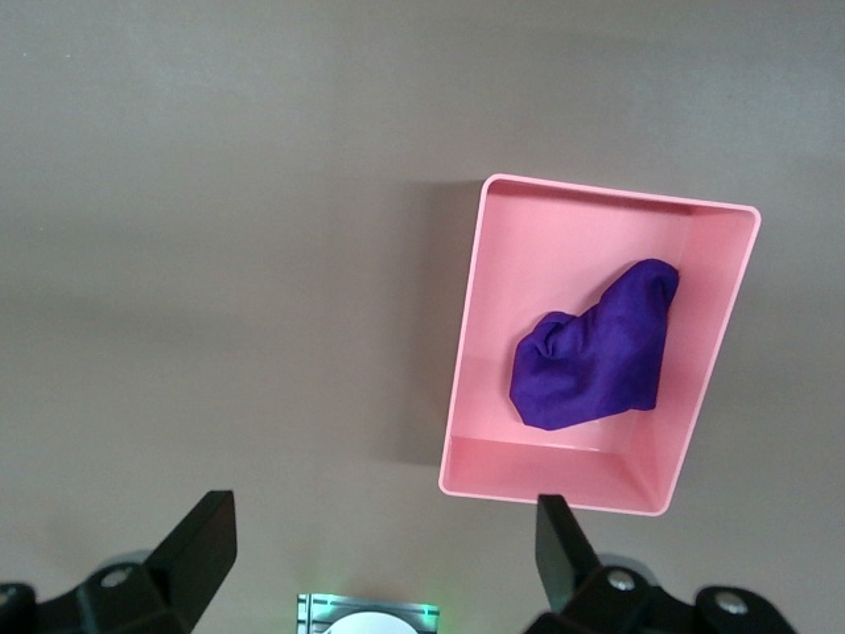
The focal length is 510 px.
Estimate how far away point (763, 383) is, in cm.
59.0
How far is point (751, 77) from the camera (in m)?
0.49
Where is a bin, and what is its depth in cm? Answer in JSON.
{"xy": [555, 477], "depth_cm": 56.7}
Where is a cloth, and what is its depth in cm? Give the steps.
Pixel: (596, 357)
Opposite edges: (531, 331), (662, 356)
Span in the image = √((662 − 531)² + (356 − 331)²) = 133 px
Real span ≈ 14.0 cm
Depth = focal length × real span ÷ span in the image = 510 × 14.0 ÷ 133 = 53.7 cm
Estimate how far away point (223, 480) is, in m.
0.65
